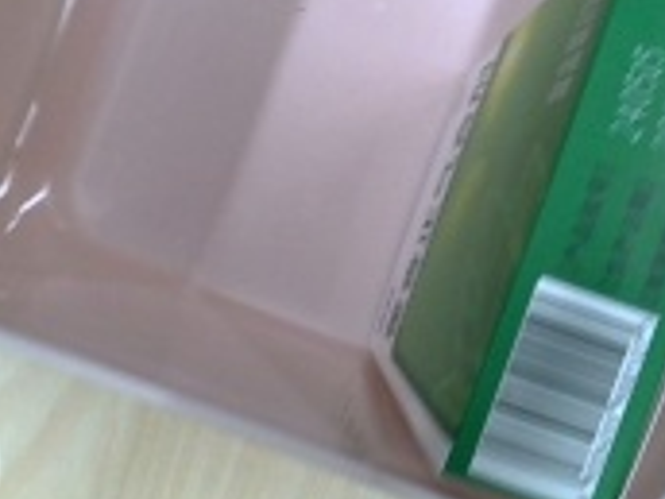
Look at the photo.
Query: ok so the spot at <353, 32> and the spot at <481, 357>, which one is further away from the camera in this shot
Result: spot at <353, 32>
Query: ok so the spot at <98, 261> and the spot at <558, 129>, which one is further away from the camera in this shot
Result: spot at <98, 261>
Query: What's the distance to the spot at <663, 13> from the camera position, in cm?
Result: 12.6
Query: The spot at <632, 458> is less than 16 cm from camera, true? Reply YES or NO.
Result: YES.
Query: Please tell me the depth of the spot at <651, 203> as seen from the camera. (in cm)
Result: 12.7
